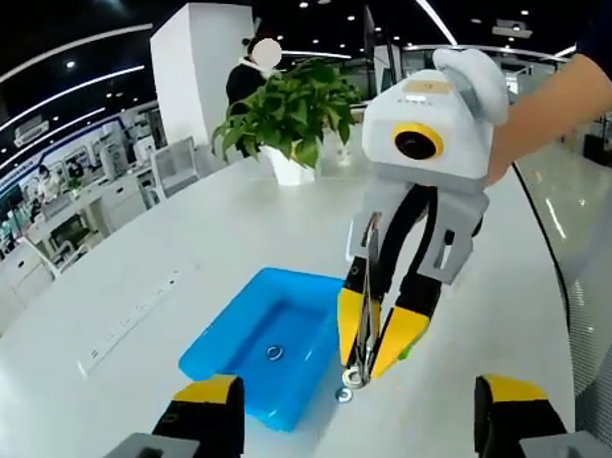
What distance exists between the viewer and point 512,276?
0.294 m

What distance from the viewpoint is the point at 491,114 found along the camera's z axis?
0.384ft

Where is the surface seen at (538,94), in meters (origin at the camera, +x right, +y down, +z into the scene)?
(0.197, -0.130, 0.162)

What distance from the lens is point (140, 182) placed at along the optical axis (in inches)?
93.70

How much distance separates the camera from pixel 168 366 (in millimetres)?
288

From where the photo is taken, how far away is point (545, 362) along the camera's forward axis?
0.573ft

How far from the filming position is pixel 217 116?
2975mm

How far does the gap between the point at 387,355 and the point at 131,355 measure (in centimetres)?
36.2

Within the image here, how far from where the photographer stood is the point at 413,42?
4.614 m

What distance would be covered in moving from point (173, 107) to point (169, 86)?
296 millimetres

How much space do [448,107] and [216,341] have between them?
288 millimetres

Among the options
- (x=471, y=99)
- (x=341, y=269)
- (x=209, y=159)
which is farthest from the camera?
(x=209, y=159)

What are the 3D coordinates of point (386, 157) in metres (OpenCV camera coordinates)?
(0.046, -0.043, 0.157)

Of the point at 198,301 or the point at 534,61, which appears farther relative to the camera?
the point at 534,61

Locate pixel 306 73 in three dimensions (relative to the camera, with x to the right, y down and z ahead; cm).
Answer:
(-1.6, -40.8, 65.3)

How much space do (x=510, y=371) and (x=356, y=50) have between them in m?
5.988

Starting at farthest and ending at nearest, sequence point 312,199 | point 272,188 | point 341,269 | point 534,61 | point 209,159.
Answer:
point 534,61
point 209,159
point 272,188
point 312,199
point 341,269

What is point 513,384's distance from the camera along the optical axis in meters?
0.071

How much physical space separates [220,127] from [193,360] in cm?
63.2

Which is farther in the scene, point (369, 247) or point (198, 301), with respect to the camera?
point (198, 301)

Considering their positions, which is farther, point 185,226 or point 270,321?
point 185,226

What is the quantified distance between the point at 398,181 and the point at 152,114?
630.0cm

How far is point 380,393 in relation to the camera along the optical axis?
21.3 centimetres
